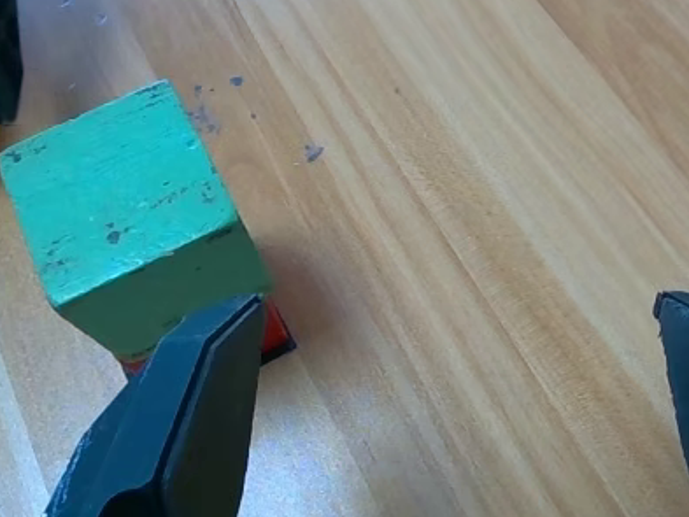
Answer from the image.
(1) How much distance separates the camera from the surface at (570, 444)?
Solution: 7.4 inches
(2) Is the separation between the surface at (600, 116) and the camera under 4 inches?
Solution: no
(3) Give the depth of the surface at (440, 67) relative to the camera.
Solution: 9.7 inches
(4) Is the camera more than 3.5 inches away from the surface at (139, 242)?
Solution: yes
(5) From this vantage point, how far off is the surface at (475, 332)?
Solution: 8.0 inches
